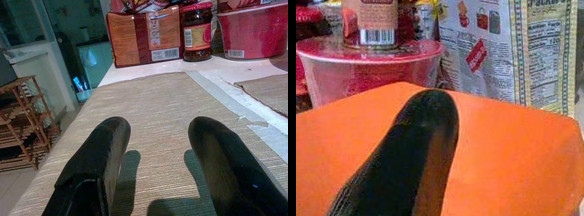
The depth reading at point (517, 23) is 30.9 cm.
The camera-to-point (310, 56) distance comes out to 32.0 cm.
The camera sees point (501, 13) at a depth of 31.0 cm.
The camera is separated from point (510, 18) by 30.8 cm.
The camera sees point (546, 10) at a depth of 31.7 cm.
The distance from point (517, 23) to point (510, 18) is 0.8 cm.
